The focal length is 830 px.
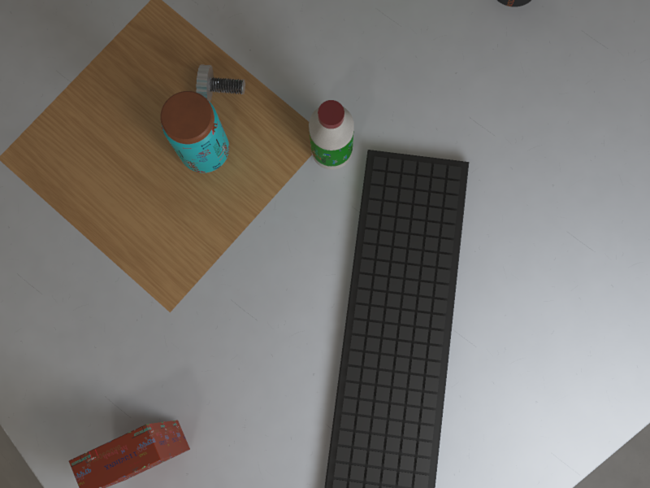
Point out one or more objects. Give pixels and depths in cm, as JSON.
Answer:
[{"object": "keyboard", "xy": [398, 324], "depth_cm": 101.3}, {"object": "bolt", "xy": [216, 84], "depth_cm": 105.7}]

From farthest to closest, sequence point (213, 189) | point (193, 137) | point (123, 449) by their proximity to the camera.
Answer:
point (213, 189), point (193, 137), point (123, 449)

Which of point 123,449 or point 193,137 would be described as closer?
point 123,449

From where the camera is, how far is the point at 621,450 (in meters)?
1.67

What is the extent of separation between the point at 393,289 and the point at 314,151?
19.7 centimetres

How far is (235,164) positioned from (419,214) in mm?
245

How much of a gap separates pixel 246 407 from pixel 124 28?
52.4 centimetres

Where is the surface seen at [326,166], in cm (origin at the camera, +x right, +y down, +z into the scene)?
(0.2, -9.9, 105.3)

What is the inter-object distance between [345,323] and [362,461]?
0.543 ft

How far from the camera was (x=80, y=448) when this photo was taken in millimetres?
1005

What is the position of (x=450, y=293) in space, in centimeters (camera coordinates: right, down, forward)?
(15.5, 6.1, 101.9)

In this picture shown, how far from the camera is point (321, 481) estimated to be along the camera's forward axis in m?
0.99

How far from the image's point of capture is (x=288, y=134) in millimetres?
1074

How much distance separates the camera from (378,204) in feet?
3.41

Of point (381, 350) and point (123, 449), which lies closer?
point (123, 449)

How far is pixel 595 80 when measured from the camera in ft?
3.55

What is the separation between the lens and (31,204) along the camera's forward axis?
41.83 inches

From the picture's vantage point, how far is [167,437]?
91.0 cm
